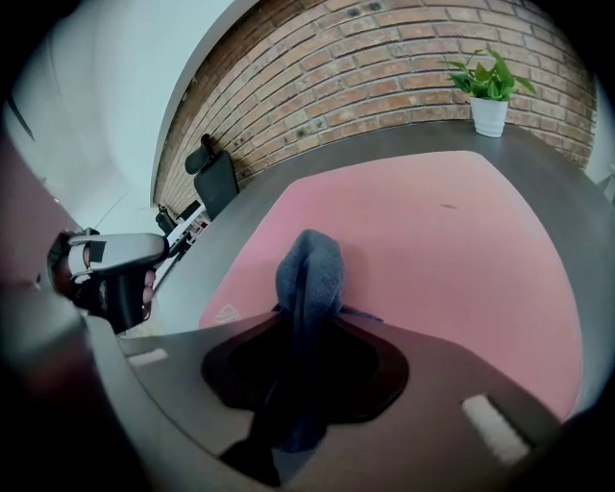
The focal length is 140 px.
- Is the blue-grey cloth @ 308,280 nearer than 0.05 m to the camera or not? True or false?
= false
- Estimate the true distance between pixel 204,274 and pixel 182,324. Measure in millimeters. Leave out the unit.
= 116
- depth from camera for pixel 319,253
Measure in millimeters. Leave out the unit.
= 115
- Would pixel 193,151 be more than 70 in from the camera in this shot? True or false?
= false
